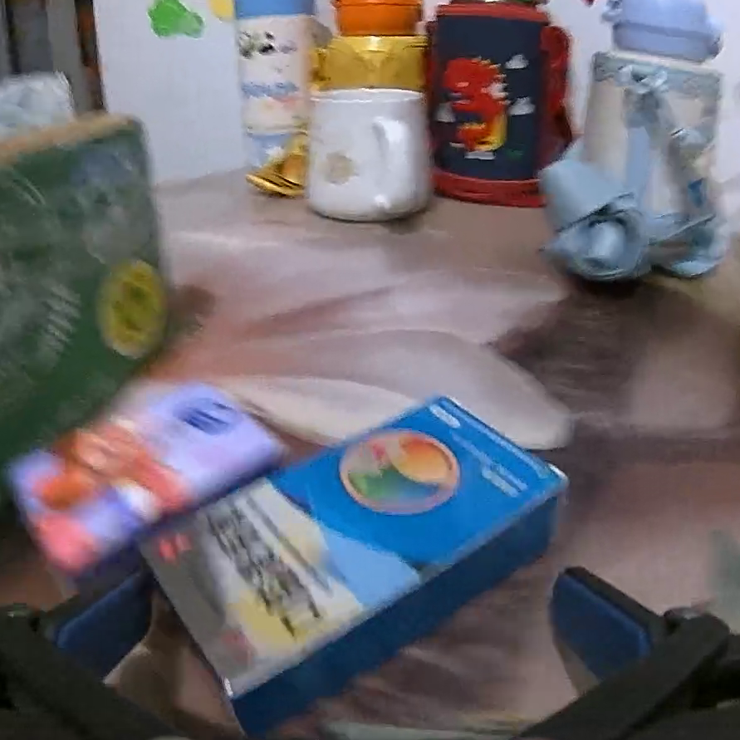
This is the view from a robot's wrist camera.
Estimate the camera's range to the purple box at [144, 461]. In cm, please. Leave out the unit. -> 16.7
For a two-finger grasp, how wide is the blue box at [360, 536], in cm? Leave out the unit. -> 5.2
Could you check which is nearer to the camera, the white mug at [366, 154] or the blue box at [360, 536]? -> blue box
